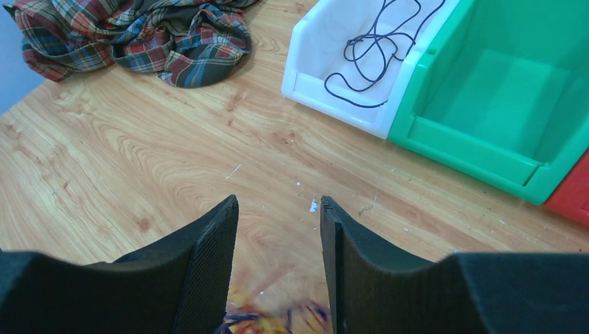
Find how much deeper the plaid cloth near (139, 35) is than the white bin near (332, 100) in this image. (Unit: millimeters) Roughly 111 mm.
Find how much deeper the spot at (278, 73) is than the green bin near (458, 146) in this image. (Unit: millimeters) Roughly 138 mm.
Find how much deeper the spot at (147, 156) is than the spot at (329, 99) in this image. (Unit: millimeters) Roughly 62 mm.
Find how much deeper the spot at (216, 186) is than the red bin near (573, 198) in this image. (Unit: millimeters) Roughly 107 mm.
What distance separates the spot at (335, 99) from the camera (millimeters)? Roughly 281 mm.
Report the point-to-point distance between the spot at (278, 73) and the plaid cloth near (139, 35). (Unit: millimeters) Roughly 197 mm.
